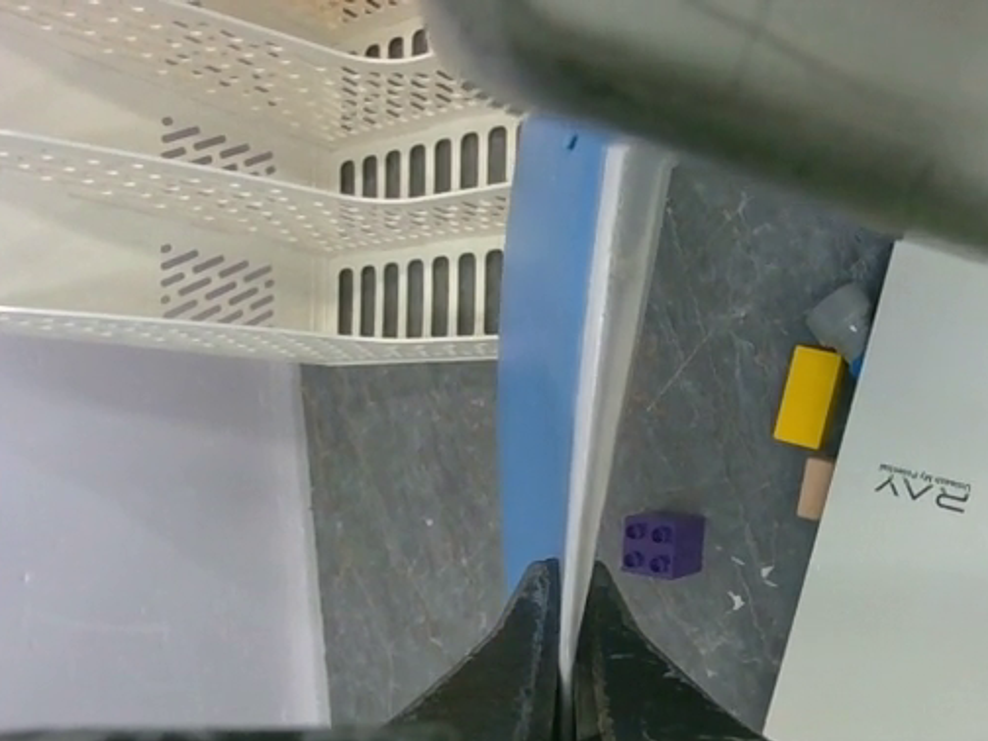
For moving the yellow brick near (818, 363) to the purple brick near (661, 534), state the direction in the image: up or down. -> Down.
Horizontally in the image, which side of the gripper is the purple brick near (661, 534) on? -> Right.
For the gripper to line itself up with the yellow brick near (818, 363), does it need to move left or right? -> Right.
